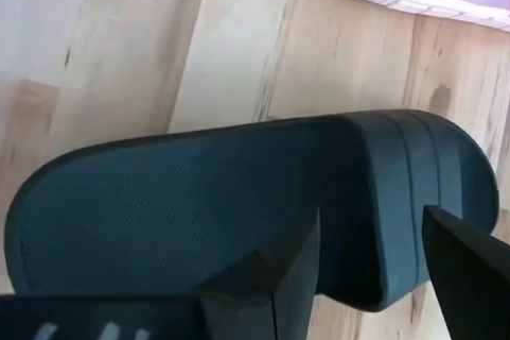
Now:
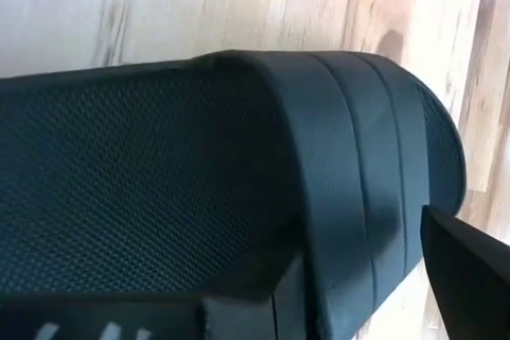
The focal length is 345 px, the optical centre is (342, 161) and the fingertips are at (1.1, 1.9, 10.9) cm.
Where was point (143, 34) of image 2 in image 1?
[281, 99]
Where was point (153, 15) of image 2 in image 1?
[286, 88]
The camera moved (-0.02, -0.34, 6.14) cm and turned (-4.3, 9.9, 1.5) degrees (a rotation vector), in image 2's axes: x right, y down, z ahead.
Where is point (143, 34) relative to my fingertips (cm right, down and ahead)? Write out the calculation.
In image 1: (281, 99)
Lens distortion: small
With the camera's turn undone = (281, 99) rotated by (4.3, -9.9, -1.5) degrees = (213, 71)
Parallax in x = 213 - 143 = 70 px
Pixels from centre = 213 - 342 = -129 px
Depth = (focal length * move right - pixels from centre * move ahead) / parallax = (345 * (-0.02) - (-129) * 6.14) / 70 = (-6.9 - (-792.06)) / 70 = 785.16 / 70 = 11.2 cm
Right of the camera: about -6.6 cm
Down from the camera: about -4.2 cm
From the fingertips = (right, down, depth) - fingertips = (-6.6, -4.2, 11.2) - (1.1, 1.9, 10.9) = (-7.7, -6.1, 0.3) cm
Would closing now pinch that exact spot? no
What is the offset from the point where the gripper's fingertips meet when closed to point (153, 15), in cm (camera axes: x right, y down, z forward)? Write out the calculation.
In image 1: (286, 88)
Lens distortion: small
With the camera's turn undone = (286, 88) rotated by (4.3, -9.9, -1.5) degrees = (218, 59)
Parallax in x = 218 - 153 = 65 px
Pixels from centre = 218 - 342 = -124 px
Depth = (focal length * move right - pixels from centre * move ahead) / parallax = (345 * (-0.02) - (-124) * 6.14) / 65 = (-6.9 - (-761.36)) / 65 = 754.46 / 65 = 11.6 cm
Right of the camera: about -6.5 cm
Down from the camera: about -5.0 cm
From the fingertips = (right, down, depth) - fingertips = (-6.5, -5.0, 11.6) - (1.1, 1.9, 10.9) = (-7.6, -6.9, 0.7) cm
Would closing now pinch that exact spot? no
